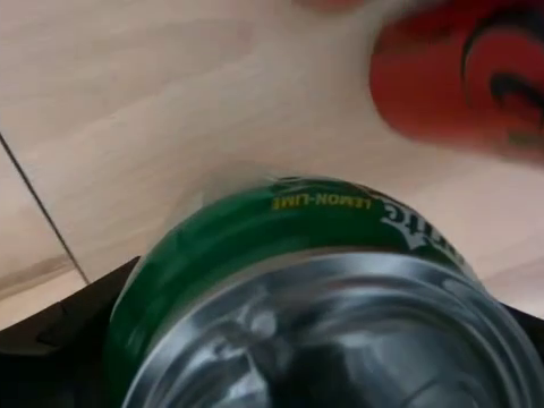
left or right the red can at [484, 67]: right
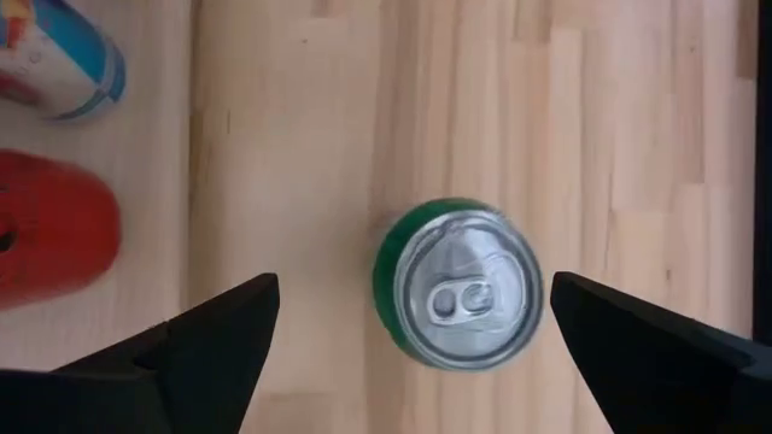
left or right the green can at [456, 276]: right
